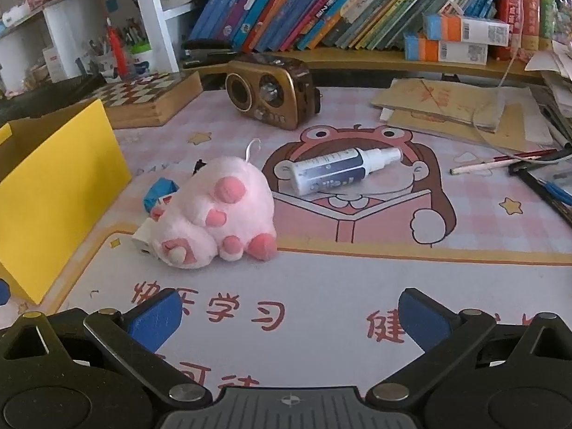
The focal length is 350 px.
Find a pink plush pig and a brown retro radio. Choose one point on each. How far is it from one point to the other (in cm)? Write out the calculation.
Pink plush pig: pixel (220, 213), depth ≈ 25.5 cm
Brown retro radio: pixel (273, 89), depth ≈ 41.6 cm
Difference in the image plane ≈ 15.5 cm
Depth difference = 41.6 - 25.5 = 16.1 cm
Distance = √(difference in the image plane² + depth difference²) = √(15.5² + 16.1²) = 22.3 cm
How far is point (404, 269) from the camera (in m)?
0.258
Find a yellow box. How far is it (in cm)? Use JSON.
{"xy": [16, 209], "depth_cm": 24.8}
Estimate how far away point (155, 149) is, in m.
0.471
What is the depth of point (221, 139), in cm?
46.2
